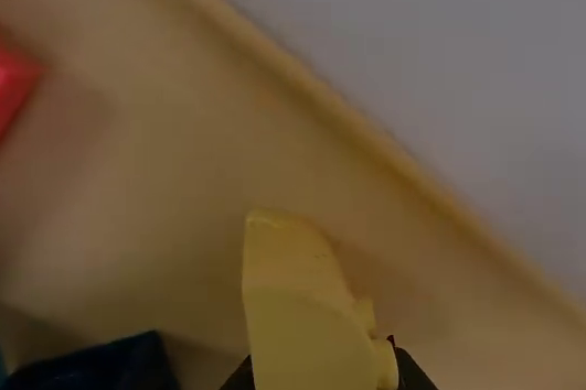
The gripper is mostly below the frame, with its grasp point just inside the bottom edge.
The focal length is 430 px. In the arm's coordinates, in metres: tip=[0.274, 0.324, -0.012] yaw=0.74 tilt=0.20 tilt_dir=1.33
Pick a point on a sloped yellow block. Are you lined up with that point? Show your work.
Sloped yellow block: pixel (304, 357)
Going straight down, the gripper lands at: (325, 373)
Gap right in the picture ≈ -0.006 m
Gap up in the picture ≈ 0.018 m
Picture right, in the arm's axes = (cos(yaw), sin(yaw)) = (cos(0.74), sin(0.74)) = (0.738, 0.674)
Picture up, in the arm's axes = (-sin(yaw), cos(yaw)) = (-0.674, 0.738)
Move = gap right · picture right + gap up · picture up = -0.006 · (0.738, 0.674) + 0.018 · (-0.674, 0.738) = (-0.017, 0.009) m
Target = tip + move = (0.274, 0.324) + (-0.017, 0.009) = (0.257, 0.333) m
Length of the move = √((-0.017)² + 0.009²) = 0.019 m
Lined up (within 0.02 m)? 0.019 < 0.02, so yes
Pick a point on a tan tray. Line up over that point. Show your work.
Tan tray: pixel (329, 97)
Going straight down, the gripper lands at: (325, 373)
Gap right in the picture ≈ 0.002 m
Gap up in the picture ≈ 0.058 m
Picture right, in the arm's axes = (cos(yaw), sin(yaw)) = (cos(0.74), sin(0.74)) = (0.738, 0.674)
Picture up, in the arm's axes = (-sin(yaw), cos(yaw)) = (-0.674, 0.738)
Move = gap right · picture right + gap up · picture up = 0.002 · (0.738, 0.674) + 0.058 · (-0.674, 0.738) = (-0.038, 0.044) m
Target = tip + move = (0.274, 0.324) + (-0.038, 0.044) = (0.236, 0.368) m
Length of the move = √((-0.038)² + 0.044²) = 0.058 m
Lined up before the move (within 0.02 m)? 0.058 ≥ 0.02, so no
